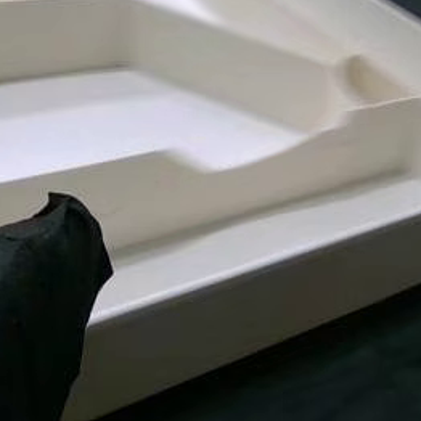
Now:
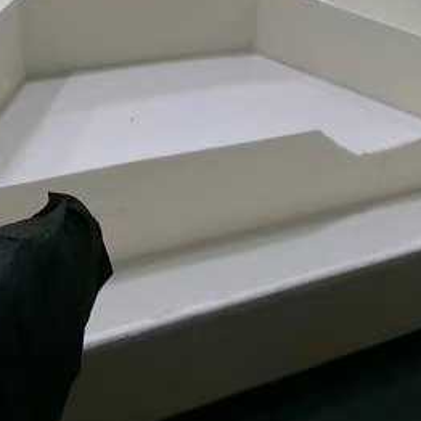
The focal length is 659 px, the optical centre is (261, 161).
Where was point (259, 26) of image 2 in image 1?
[131, 42]
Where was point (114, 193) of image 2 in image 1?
out of view
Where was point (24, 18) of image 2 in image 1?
out of view
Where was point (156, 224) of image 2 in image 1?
out of view
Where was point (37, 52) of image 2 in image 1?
out of view
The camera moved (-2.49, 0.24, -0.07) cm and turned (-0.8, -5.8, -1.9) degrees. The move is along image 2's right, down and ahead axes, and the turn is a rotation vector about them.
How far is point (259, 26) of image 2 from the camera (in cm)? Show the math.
In image 1: (131, 42)
Lens distortion: small
With the camera's turn undone = (131, 42) rotated by (0.8, 5.8, 1.9) degrees = (203, 31)
Disparity in x = 203 − 259 = -56 px
Pixels from centre = 203 − 261 = -58 px
Depth = (focal length × move right − pixels from centre × move ahead) ÷ disparity = (659 × (-2.49) − (-58) × (-0.07)) ÷ (-56) = (-1640.91 − 4.06) ÷ (-56) = -1644.97 ÷ (-56) = 29.4 cm
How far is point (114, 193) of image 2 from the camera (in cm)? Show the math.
In image 1: out of view, so can't triangulate
Estimated depth ≈ 16.3 cm
